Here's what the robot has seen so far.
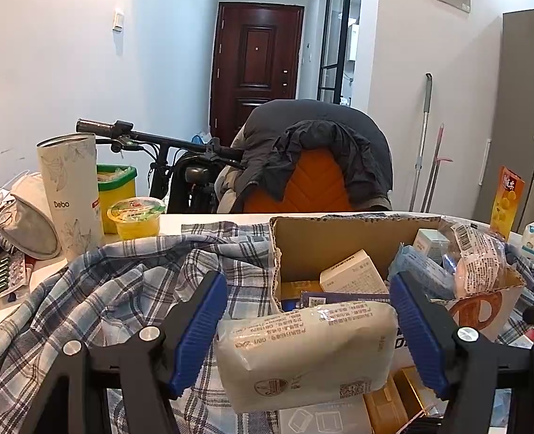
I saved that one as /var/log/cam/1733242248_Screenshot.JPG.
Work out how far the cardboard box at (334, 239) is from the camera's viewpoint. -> around 290mm
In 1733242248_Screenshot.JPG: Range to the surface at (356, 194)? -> around 751mm
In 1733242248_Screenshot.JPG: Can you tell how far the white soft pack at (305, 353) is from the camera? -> around 98mm
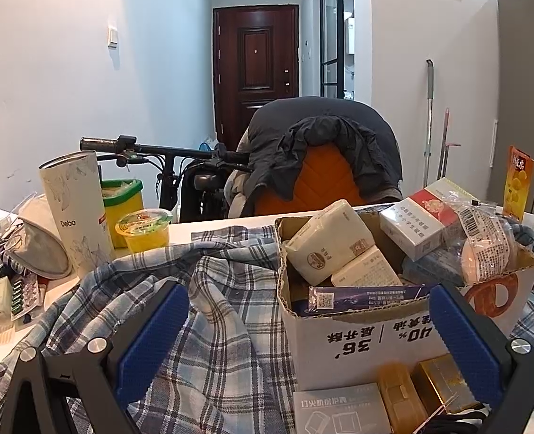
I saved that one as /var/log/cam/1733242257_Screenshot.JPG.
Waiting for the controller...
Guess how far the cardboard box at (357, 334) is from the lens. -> around 167mm
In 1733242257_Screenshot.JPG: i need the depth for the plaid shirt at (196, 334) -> around 254mm
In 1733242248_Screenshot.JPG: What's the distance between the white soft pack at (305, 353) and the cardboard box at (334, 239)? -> around 201mm
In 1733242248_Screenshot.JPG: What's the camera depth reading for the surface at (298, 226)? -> around 284mm
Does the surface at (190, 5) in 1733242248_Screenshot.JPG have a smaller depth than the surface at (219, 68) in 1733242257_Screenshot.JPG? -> yes
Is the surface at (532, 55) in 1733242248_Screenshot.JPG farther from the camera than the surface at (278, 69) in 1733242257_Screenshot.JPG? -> no
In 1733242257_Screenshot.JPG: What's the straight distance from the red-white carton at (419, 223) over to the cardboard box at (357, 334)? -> around 121mm
